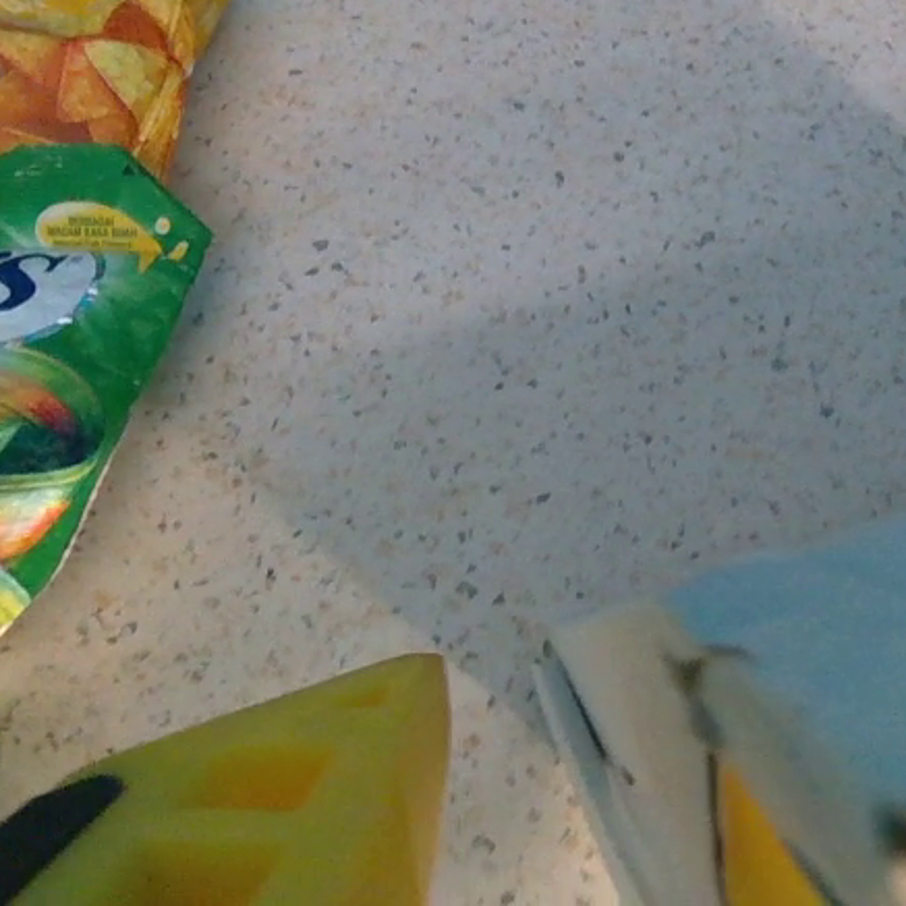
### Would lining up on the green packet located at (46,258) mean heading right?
no

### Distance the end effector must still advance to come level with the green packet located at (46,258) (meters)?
0.108

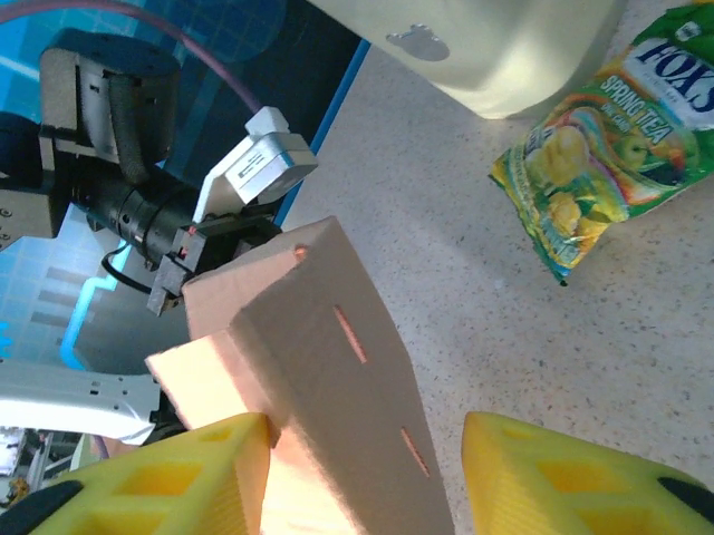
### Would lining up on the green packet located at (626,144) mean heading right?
yes

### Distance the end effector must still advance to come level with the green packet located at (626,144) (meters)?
0.193

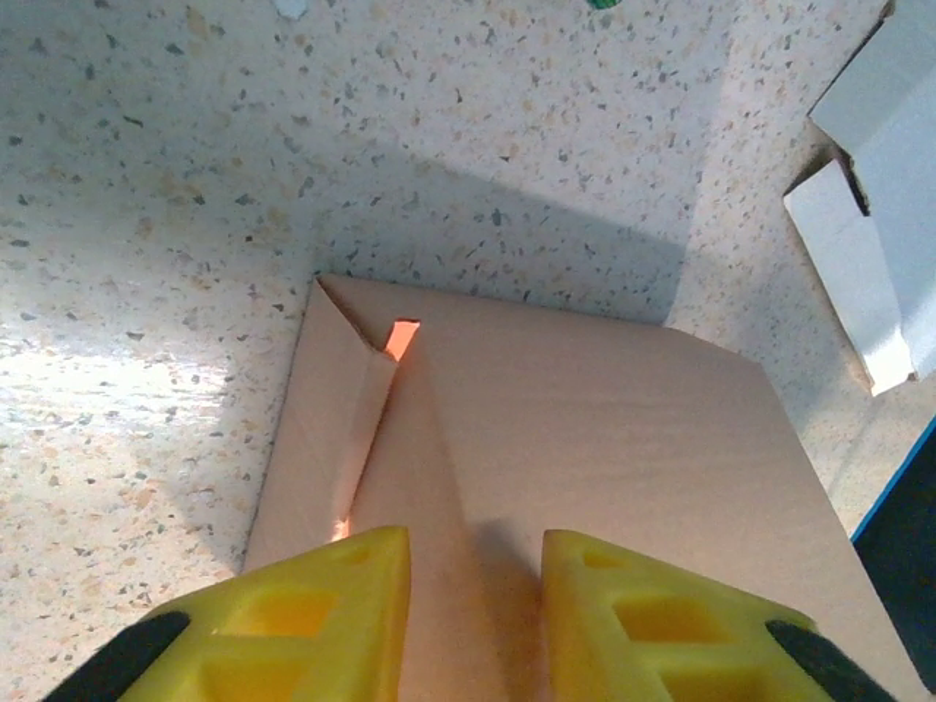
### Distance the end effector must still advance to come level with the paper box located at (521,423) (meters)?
0.028

